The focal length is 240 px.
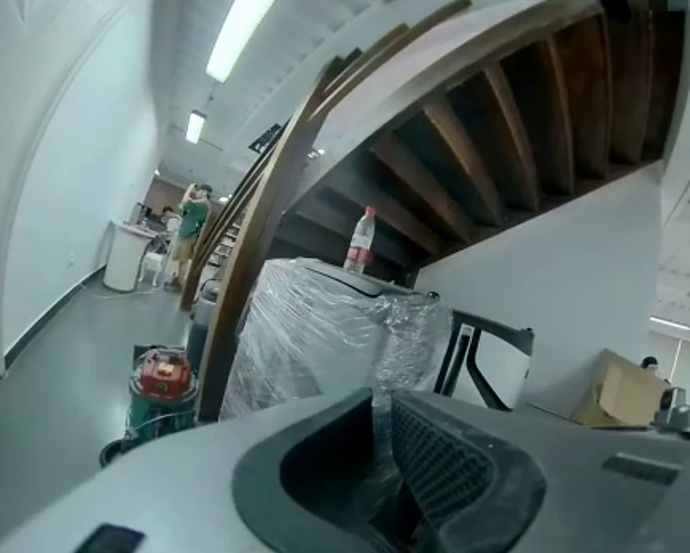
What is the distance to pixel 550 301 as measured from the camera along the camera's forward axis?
1214 mm

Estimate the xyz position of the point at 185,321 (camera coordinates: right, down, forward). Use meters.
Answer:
(-1.800, 0.494, 2.500)

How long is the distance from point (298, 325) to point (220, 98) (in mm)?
3121

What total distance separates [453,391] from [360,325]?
844mm

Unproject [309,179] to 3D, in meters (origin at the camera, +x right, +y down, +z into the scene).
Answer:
(-0.183, -0.486, 1.165)

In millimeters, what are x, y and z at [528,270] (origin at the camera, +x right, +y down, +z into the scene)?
(1235, -44, 1349)

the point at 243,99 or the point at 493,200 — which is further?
the point at 243,99

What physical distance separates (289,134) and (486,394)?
1.69 metres

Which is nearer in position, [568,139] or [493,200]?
[568,139]

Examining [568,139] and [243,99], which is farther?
[243,99]

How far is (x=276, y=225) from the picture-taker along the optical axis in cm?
126.3

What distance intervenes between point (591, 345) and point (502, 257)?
33.34 inches

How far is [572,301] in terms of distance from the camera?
1.11 m

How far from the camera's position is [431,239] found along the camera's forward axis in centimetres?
174.1

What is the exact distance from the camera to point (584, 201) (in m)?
1.11

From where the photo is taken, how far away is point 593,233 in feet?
3.47

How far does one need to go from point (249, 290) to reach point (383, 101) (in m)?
1.11

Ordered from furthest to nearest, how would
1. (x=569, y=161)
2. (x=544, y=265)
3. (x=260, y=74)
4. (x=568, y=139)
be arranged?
1. (x=260, y=74)
2. (x=544, y=265)
3. (x=569, y=161)
4. (x=568, y=139)

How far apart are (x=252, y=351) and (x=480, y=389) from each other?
103.2cm

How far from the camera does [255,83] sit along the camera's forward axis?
6.519 ft

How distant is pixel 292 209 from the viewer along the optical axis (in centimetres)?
126.4

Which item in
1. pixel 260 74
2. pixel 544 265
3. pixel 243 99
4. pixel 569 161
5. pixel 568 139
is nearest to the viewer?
pixel 568 139

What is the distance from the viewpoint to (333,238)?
5.255 ft
